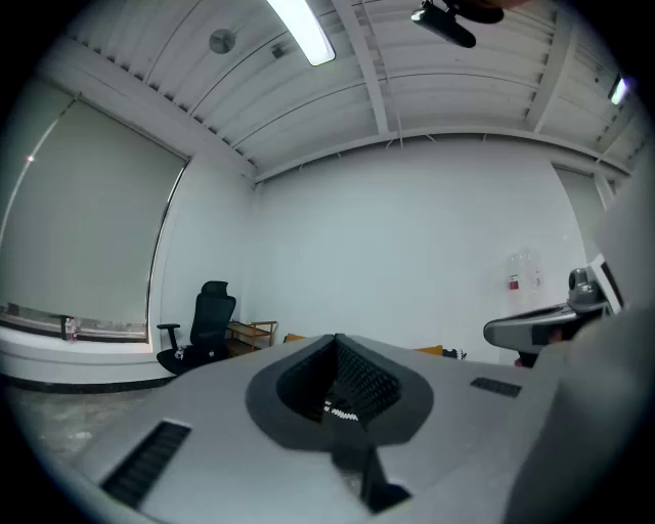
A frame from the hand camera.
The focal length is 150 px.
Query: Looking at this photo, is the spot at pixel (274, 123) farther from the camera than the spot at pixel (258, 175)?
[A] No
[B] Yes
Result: [A]
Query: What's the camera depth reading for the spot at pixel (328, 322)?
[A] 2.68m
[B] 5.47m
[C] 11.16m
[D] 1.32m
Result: [D]
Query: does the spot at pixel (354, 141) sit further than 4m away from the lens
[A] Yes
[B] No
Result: [B]
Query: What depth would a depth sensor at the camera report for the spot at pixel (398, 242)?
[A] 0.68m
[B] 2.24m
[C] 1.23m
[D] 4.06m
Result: [C]
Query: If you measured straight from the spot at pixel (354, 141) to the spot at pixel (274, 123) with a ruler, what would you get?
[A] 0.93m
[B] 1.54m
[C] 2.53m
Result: [A]
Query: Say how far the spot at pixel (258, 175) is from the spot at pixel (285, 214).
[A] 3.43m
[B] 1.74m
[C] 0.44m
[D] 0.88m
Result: [D]
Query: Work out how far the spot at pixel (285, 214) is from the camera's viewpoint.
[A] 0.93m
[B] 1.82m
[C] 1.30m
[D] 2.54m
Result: [B]
